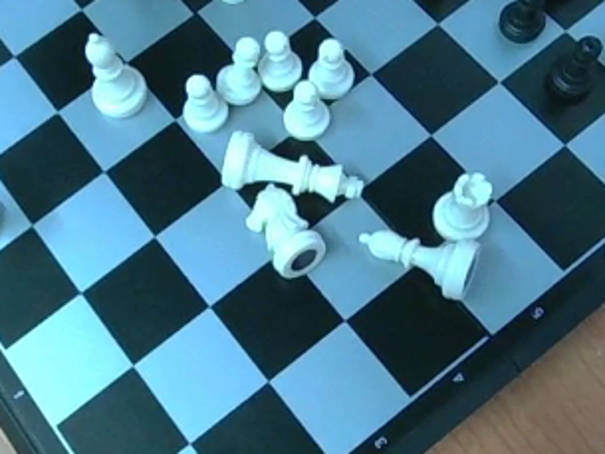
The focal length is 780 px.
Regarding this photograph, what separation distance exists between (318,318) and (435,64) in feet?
0.332

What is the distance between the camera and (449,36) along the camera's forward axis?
0.286 meters

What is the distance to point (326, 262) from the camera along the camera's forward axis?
259 millimetres

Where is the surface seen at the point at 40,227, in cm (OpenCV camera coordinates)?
(-9.2, 0.0, 26.7)

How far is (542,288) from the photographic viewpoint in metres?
0.254

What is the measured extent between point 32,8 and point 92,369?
0.476 ft

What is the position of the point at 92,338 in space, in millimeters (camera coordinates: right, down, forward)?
(-70, 37, 253)

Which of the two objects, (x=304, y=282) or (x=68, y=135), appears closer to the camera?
(x=304, y=282)

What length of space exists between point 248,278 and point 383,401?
0.193ft

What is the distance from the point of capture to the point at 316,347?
0.820 ft

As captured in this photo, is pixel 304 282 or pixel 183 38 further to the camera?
pixel 183 38

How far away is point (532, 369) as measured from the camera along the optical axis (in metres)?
0.261

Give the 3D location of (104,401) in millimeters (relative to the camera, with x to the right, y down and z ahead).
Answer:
(-64, 57, 246)

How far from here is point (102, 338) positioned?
0.830 ft

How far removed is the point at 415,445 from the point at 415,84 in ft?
0.407

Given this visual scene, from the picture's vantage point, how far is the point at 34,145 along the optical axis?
0.278m

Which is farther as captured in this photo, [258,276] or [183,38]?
[183,38]

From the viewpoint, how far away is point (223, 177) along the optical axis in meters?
0.257

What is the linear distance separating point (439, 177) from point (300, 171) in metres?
0.048

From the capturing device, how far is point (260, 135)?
0.275 meters

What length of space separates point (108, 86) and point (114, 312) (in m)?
0.079
